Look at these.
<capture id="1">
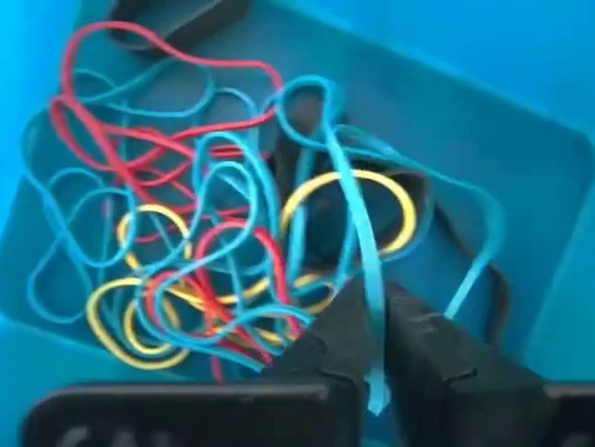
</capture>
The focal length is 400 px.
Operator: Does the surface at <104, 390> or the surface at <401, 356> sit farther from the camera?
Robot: The surface at <401, 356>
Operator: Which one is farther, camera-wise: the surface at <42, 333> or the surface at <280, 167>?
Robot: The surface at <42, 333>
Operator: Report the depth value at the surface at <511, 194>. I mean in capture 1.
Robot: 16.9 cm
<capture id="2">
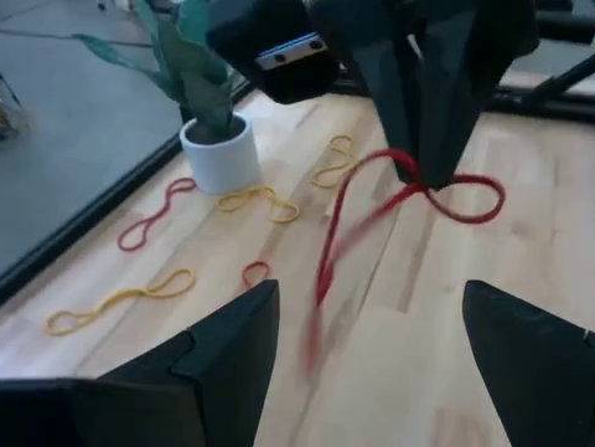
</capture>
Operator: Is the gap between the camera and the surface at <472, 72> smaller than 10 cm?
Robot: No
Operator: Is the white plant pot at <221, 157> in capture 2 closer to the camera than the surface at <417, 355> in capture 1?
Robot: No
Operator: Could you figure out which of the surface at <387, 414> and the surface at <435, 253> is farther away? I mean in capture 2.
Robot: The surface at <435, 253>
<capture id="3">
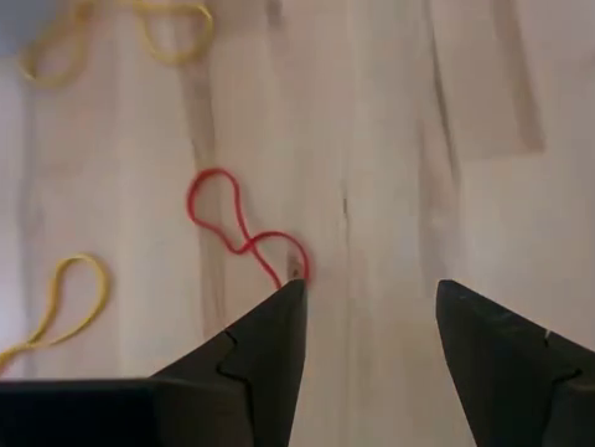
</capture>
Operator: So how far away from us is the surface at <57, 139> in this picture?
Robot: 23.6 cm
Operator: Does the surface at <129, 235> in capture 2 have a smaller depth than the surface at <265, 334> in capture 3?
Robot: No
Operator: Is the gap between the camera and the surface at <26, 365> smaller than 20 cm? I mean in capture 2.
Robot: No
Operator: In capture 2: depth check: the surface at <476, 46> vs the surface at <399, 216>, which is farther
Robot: The surface at <399, 216>
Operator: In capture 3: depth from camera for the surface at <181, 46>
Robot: 23.1 cm
